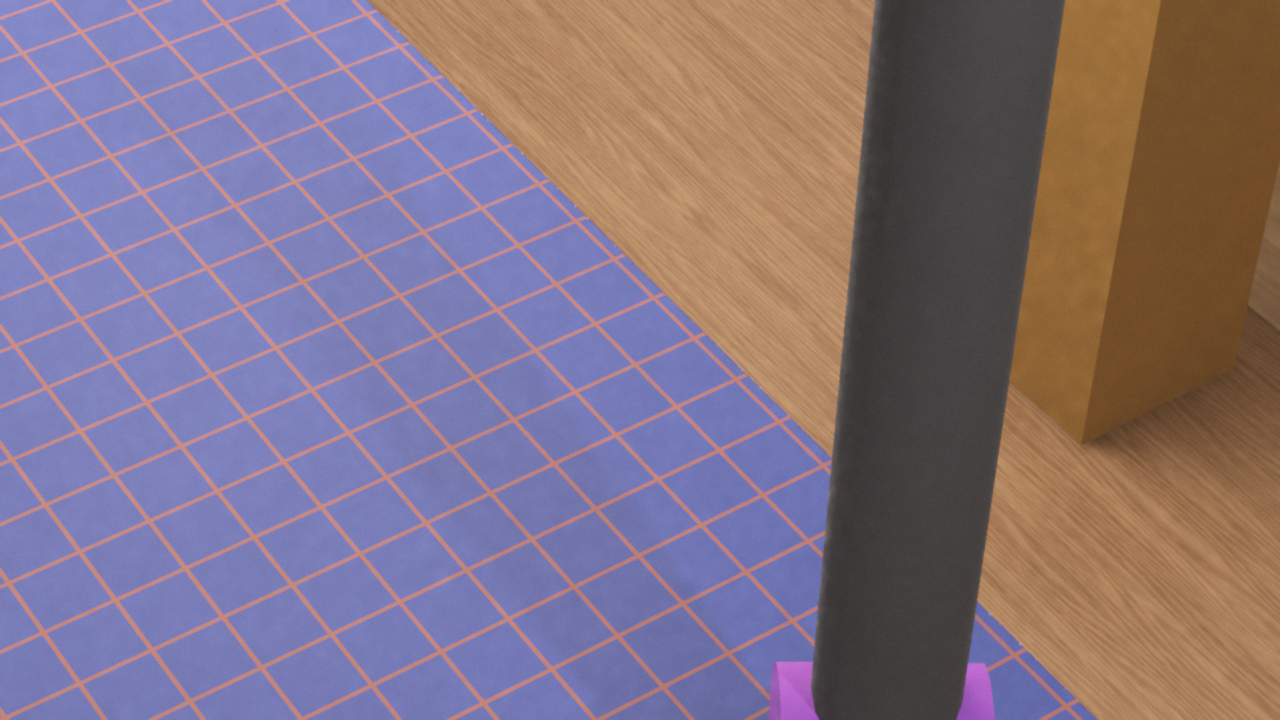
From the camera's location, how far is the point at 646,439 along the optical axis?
162.7 centimetres

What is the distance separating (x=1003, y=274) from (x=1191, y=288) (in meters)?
1.836

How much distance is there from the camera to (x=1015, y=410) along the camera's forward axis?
116.76 inches

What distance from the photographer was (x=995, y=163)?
103.8 centimetres

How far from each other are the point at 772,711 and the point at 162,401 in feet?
1.573

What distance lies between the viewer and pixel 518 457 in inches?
63.57

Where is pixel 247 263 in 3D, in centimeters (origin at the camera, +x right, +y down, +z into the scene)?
(-23.2, -5.7, 172.7)

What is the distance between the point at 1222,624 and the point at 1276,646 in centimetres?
5.4

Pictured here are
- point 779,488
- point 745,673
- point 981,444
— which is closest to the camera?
point 981,444

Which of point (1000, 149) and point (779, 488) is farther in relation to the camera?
point (779, 488)

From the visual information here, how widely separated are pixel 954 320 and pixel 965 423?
56 mm

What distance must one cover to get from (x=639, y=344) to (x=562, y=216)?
122 millimetres

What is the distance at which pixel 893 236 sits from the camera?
1.068 metres

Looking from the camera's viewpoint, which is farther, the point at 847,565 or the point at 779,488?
the point at 779,488

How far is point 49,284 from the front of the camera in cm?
171.0

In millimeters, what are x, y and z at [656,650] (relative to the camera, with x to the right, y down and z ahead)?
(9, 151, 1514)

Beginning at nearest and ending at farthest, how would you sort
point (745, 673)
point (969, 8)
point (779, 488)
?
point (969, 8)
point (745, 673)
point (779, 488)

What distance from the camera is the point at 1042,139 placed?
1.058 meters

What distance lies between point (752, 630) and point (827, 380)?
1.476 m

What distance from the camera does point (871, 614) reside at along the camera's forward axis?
1.197 meters

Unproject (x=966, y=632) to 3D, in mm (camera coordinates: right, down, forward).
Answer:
(136, 114, 1220)

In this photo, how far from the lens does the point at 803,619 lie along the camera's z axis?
153.2cm

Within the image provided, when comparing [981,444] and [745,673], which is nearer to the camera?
[981,444]
